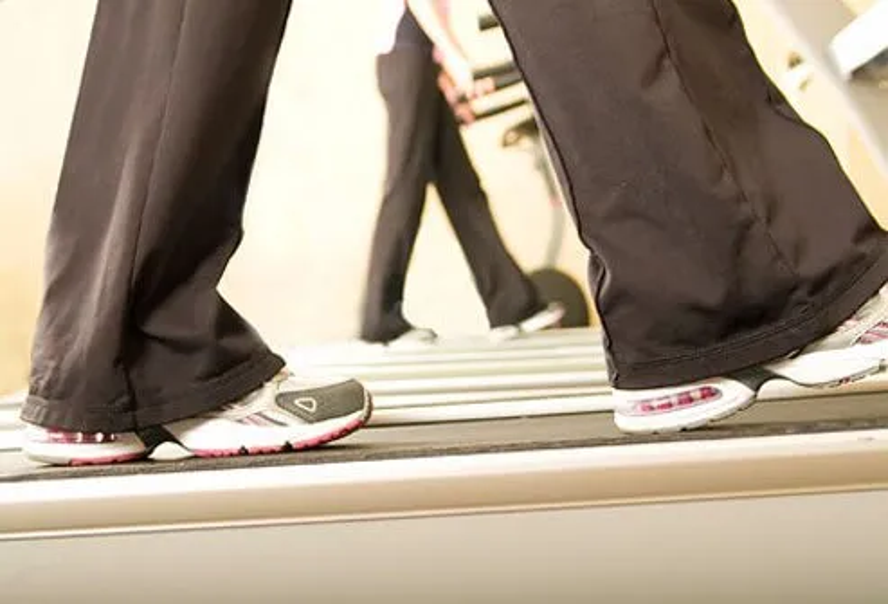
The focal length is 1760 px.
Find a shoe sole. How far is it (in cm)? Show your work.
Pixel: (238, 451)
Opposite edges: (29, 458), (368, 419)
Span in the image = √((368 − 29)² + (458 − 419)²) = 341 px
Actual span ≈ 26.3 cm
Depth = focal length × actual span / span in the image = 1760 × 26.3 / 341 = 135.7 cm
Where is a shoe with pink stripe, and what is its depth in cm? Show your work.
Pixel: (224, 428)
Opposite edges: (26, 453), (371, 402)
Span in the image = √((371 − 26)² + (453 − 402)²) = 349 px
Actual span ≈ 26.4 cm
Depth = focal length × actual span / span in the image = 1760 × 26.4 / 349 = 133.1 cm
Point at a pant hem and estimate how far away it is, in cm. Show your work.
Pixel: (159, 408)
Opposite edges: (24, 420), (281, 368)
Span in the image = √((281 − 24)² + (420 − 368)²) = 262 px
Actual span ≈ 19.7 cm
Depth = focal length × actual span / span in the image = 1760 × 19.7 / 262 = 132.3 cm
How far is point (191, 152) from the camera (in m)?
1.292
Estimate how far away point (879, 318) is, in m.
1.257
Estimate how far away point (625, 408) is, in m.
1.276
